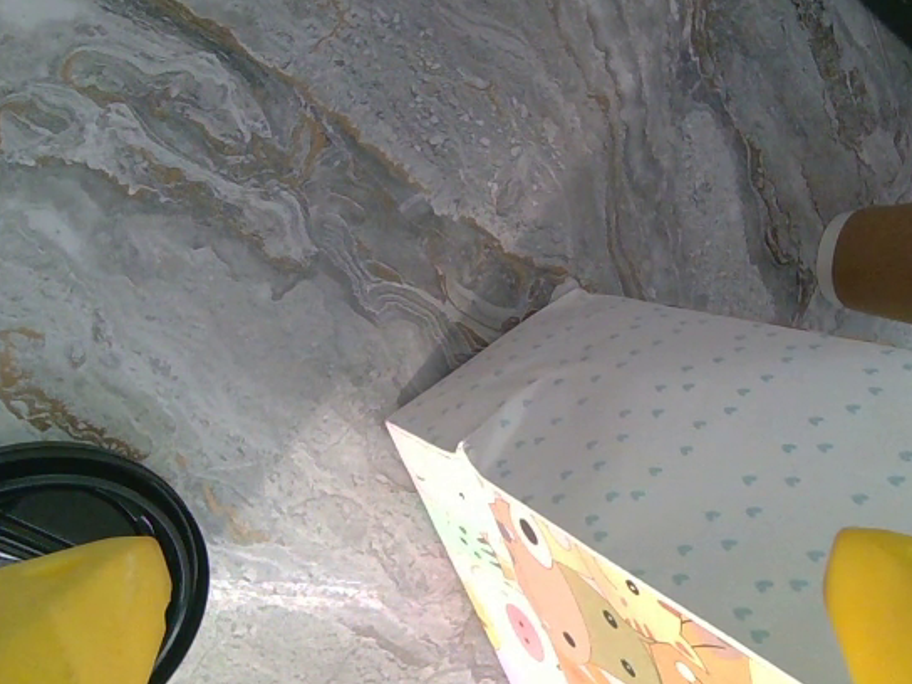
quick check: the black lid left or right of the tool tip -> left
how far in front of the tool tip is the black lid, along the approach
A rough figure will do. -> 0.07 meters
